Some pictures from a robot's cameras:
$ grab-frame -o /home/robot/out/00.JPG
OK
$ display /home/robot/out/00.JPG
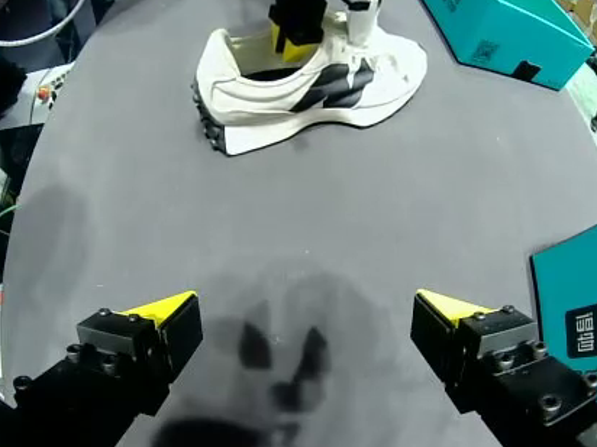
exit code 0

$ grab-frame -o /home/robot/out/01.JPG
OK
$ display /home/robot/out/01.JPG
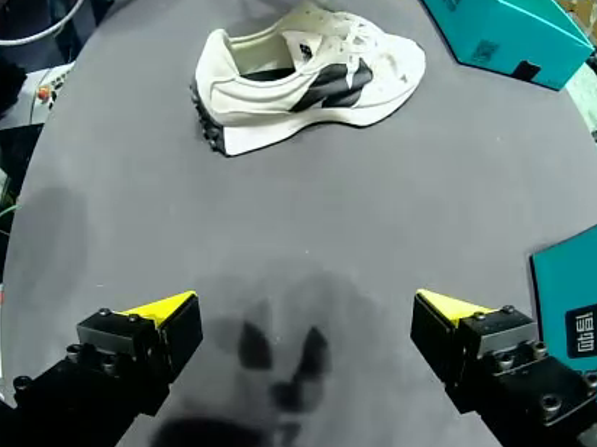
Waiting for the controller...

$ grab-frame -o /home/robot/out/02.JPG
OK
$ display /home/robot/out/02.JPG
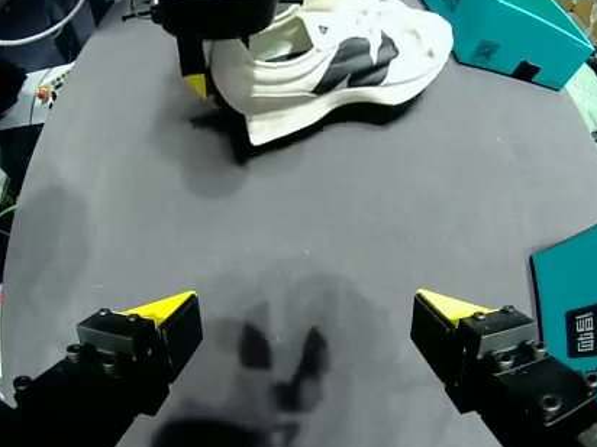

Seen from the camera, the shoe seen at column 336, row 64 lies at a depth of 25 centimetres.
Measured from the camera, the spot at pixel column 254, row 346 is 25 centimetres away.
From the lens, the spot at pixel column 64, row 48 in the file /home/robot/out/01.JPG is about 101 centimetres away.
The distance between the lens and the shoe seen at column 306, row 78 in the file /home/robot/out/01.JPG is 26 centimetres.
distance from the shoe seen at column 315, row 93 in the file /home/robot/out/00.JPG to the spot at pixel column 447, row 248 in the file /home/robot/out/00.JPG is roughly 21 centimetres
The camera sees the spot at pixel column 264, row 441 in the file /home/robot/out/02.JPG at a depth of 22 centimetres.
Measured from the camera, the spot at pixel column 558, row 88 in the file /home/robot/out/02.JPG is 42 centimetres away.
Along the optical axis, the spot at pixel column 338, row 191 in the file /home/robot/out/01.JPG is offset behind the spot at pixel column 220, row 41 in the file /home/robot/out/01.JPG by 7 centimetres.
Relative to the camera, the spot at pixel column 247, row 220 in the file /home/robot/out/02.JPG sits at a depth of 29 centimetres.
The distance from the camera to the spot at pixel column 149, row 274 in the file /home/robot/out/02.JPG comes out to 26 centimetres.
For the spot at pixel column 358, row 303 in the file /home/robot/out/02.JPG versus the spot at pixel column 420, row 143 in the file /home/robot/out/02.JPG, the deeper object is the spot at pixel column 420, row 143 in the file /home/robot/out/02.JPG.
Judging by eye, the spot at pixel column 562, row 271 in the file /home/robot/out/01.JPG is 24 centimetres from the camera.
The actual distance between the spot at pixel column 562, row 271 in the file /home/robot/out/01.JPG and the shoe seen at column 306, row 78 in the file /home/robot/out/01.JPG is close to 34 centimetres.
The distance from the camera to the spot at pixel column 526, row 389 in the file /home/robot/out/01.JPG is 5 centimetres.
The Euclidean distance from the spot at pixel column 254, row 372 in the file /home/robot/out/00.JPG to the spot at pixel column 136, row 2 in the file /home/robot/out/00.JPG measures 61 centimetres.
